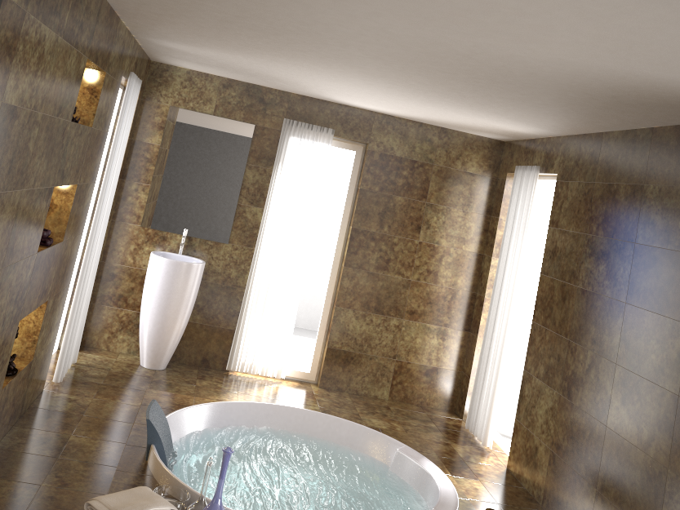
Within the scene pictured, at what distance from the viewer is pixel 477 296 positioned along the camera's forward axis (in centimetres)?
671

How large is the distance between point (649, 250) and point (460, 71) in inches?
60.6

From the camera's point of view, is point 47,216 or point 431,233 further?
point 431,233

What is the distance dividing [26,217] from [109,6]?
53.0 inches

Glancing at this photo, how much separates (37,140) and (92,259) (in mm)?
2202

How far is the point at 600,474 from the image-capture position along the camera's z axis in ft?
14.5

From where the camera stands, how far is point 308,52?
13.5ft

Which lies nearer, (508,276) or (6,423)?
(6,423)

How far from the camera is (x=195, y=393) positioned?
5.69 meters

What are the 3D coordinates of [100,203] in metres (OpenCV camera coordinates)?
(-1.72, -0.37, 5.09)

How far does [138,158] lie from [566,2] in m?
4.60

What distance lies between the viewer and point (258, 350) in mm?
6420

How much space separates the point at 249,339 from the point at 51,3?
13.1ft

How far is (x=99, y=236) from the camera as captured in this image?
5427mm

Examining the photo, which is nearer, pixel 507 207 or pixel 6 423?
pixel 6 423

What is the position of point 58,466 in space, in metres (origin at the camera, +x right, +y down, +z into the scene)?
(-1.49, 1.09, 4.04)

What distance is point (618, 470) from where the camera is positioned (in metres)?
4.26

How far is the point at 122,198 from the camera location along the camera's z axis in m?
6.13

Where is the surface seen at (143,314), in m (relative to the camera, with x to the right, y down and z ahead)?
(-1.60, 0.47, 5.96)

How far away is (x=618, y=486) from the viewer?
424cm

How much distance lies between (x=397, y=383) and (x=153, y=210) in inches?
105

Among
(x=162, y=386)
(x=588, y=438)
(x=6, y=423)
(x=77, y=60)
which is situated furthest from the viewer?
(x=162, y=386)

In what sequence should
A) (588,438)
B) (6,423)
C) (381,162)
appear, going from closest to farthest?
(6,423), (588,438), (381,162)
